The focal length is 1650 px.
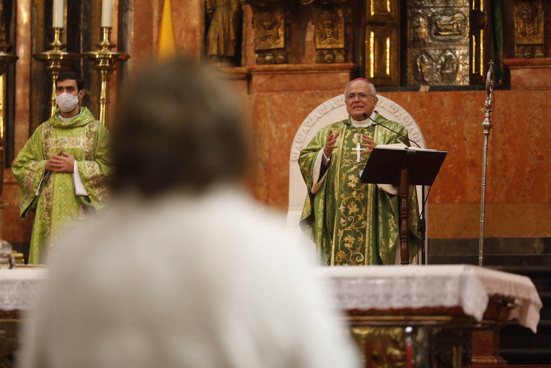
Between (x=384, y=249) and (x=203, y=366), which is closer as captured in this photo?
(x=203, y=366)

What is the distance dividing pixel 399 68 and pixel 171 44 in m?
3.31

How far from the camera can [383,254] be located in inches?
470

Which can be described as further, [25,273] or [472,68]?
[472,68]

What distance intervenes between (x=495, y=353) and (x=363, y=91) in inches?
83.6

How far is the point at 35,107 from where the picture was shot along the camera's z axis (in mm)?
16652

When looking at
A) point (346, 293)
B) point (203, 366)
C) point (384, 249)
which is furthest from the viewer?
point (384, 249)

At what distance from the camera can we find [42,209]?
13455mm

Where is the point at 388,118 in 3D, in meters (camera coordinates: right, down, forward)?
(0.96, -0.55, 14.02)

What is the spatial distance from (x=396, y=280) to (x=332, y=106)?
7.80 m

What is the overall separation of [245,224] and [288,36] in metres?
13.8

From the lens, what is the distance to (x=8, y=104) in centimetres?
1672

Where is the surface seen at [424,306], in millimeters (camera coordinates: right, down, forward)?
(581, 477, 6422)

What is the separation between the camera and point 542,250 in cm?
1512

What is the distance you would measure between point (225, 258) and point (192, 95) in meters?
0.27

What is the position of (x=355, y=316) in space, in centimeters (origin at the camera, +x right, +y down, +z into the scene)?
(32, 54, 667)

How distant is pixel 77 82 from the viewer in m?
13.5

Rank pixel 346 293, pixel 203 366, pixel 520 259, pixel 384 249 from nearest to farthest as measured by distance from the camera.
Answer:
pixel 203 366 → pixel 346 293 → pixel 384 249 → pixel 520 259

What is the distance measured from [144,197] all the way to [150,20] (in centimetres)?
1453

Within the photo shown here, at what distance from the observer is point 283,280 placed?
8.43 ft

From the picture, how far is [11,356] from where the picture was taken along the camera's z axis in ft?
24.1

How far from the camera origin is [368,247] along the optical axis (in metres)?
12.1

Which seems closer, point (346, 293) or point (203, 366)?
point (203, 366)
